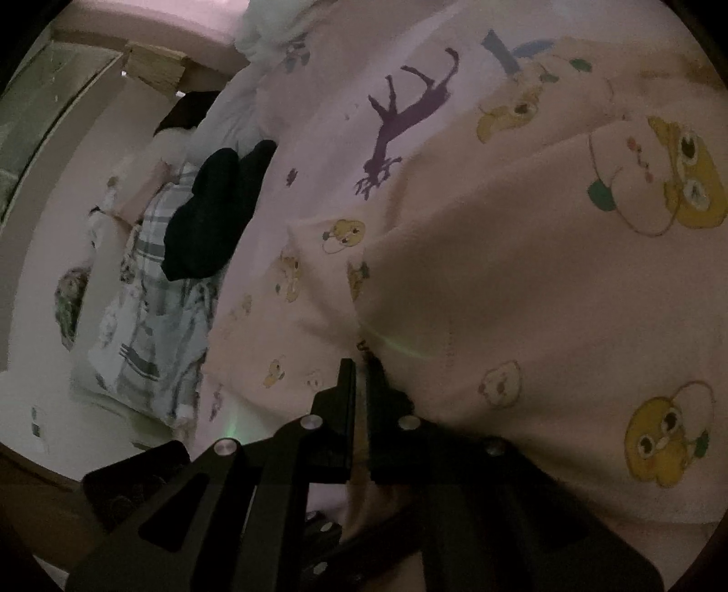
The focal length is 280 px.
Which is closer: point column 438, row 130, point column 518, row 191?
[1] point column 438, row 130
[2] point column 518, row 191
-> 2
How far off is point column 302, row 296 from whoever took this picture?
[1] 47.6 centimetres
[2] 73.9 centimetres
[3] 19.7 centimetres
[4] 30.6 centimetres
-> 3
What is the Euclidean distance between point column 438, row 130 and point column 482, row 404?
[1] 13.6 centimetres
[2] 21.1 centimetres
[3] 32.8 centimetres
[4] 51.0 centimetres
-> 1
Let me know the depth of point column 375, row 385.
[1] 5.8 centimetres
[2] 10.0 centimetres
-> 2
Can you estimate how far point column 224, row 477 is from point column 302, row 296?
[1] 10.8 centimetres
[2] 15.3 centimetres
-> 2
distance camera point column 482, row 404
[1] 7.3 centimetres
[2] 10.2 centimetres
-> 1
